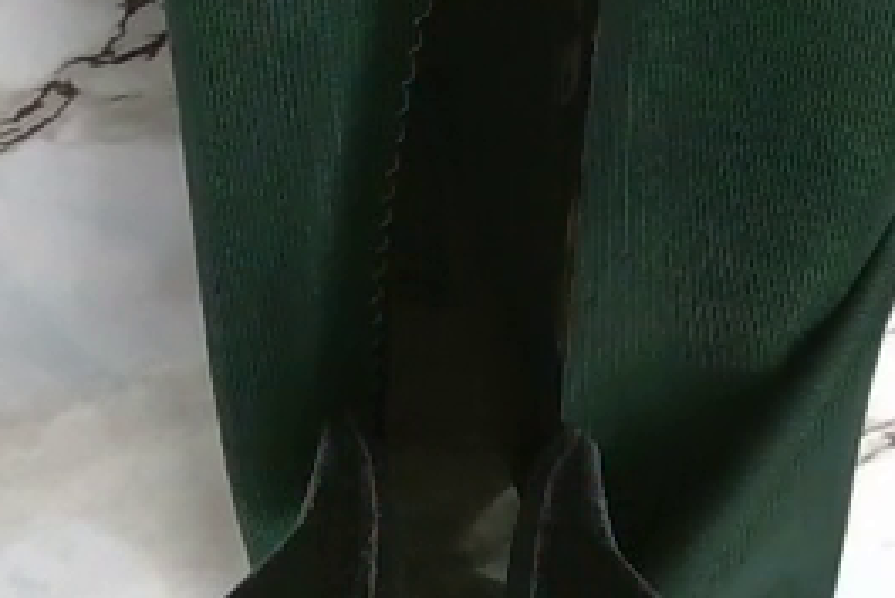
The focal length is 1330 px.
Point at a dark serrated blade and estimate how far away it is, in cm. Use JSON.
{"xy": [488, 153], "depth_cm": 13.1}
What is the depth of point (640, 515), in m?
0.177
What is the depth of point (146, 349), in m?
0.155
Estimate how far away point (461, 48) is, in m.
0.126
